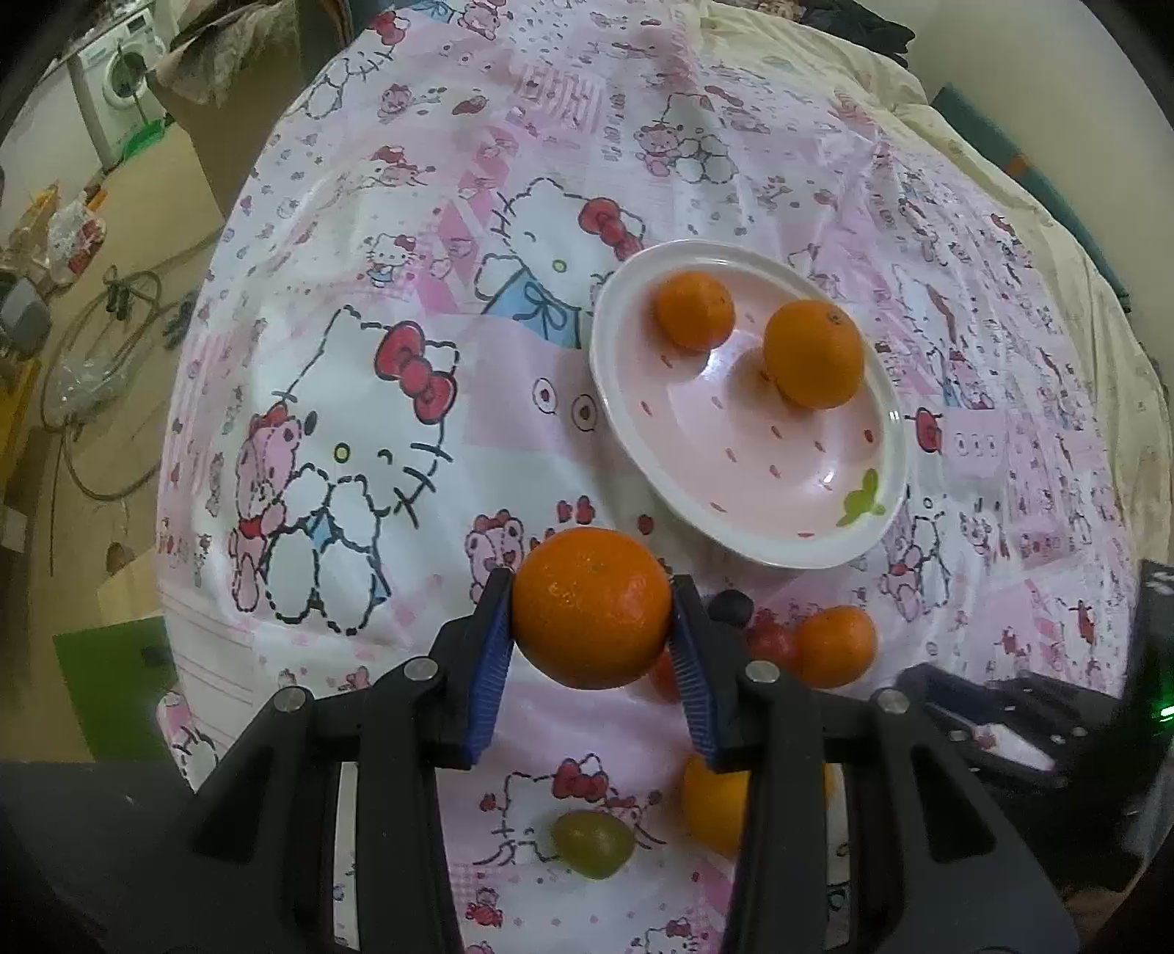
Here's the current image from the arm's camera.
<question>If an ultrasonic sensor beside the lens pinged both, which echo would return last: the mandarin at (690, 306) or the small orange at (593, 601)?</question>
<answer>The mandarin.</answer>
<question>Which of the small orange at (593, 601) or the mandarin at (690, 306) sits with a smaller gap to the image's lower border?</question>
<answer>The small orange.</answer>
